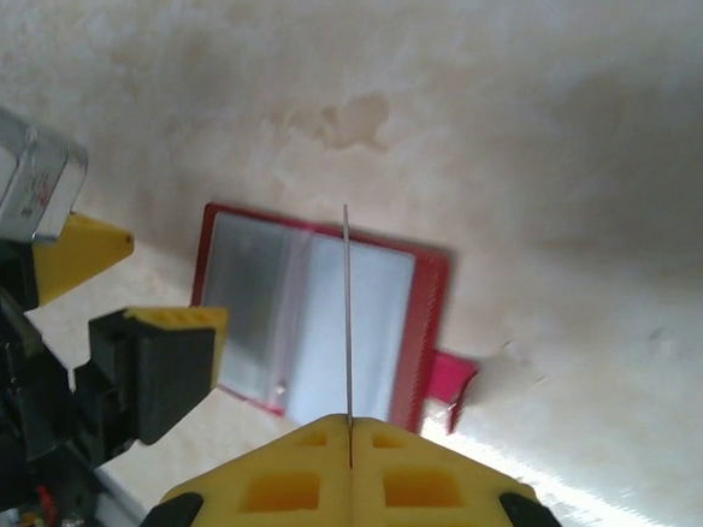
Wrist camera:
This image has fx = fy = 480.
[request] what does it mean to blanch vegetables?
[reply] boil briefly, then chill in ice water
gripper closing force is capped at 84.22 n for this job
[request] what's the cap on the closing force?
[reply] 84.22 n
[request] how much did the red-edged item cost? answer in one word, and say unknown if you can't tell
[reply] unknown
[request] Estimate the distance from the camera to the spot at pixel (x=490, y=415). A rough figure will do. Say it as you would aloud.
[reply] Nineteen centimetres
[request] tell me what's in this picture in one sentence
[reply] an open red holder with clear plastic sleeves lies on a pale marbled surface, with yellow and black gripper parts in the foreground.
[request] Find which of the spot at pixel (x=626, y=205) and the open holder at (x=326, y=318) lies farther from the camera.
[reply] The open holder at (x=326, y=318)
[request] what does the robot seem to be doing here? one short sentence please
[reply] it seems to be reaching toward an open red card holder, maybe to pick it up or handle it.
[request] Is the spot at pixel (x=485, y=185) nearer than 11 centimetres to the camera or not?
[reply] No
